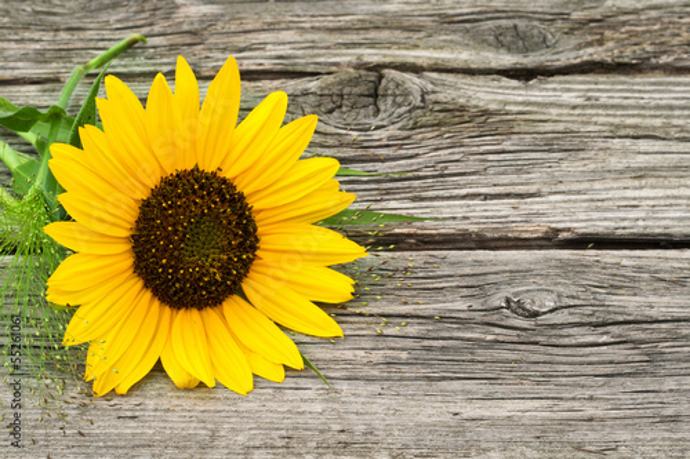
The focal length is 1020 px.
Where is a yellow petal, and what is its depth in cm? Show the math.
Pixel: (218, 116)
Edges: (206, 170), (232, 58)
Size in the image = sqrt((232 - 206)^2 + (170 - 58)^2) = 115 px
Physical size ≈ 4.7 cm
Distance = focal length * physical size / size in the image = 1020 * 4.7 / 115 = 41.7 cm
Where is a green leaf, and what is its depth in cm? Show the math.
Pixel: (369, 218)
Edges: (319, 222), (436, 218)
Size in the image = sqrt((436 - 319)^2 + (222 - 218)^2) = 117 px
Physical size ≈ 5.1 cm
Distance = focal length * physical size / size in the image = 1020 * 5.1 / 117 = 44.5 cm
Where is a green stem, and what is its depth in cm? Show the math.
Pixel: (97, 65)
Edges: (58, 101), (138, 33)
Size in the image = sqrt((138 - 58)^2 + (101 - 33)^2) = 105 px
Physical size ≈ 5.3 cm
Distance = focal length * physical size / size in the image = 1020 * 5.3 / 105 = 51.5 cm
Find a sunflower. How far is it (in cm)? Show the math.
Pixel: (195, 236)
Edges: (181, 57), (203, 382)
Size in the image = sqrt((203 - 181)^2 + (382 - 57)^2) = 326 px
Physical size ≈ 13.2 cm
Distance = focal length * physical size / size in the image = 1020 * 13.2 / 326 = 41.3 cm
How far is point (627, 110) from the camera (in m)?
0.544
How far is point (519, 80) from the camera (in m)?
0.562
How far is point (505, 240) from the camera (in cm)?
49.0
